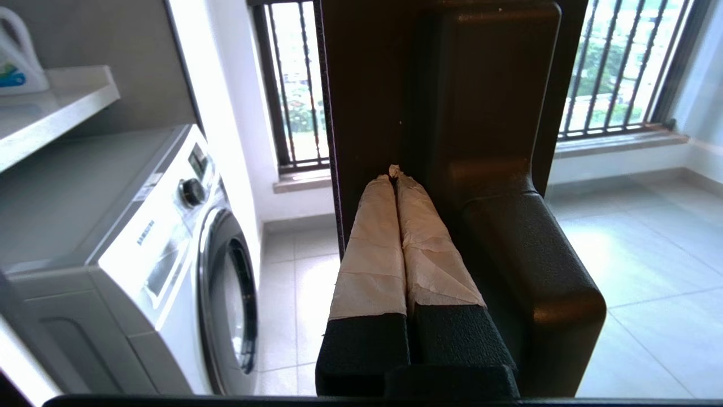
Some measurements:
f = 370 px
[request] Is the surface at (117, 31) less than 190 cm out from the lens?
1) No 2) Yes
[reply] 2)
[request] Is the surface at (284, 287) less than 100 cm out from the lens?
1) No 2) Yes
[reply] 1)
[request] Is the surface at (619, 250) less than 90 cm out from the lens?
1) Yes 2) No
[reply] 2)
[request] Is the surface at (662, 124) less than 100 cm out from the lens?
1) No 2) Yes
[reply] 1)
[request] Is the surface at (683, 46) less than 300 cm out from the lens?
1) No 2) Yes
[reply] 2)
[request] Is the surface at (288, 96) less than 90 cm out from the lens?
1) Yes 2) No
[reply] 2)
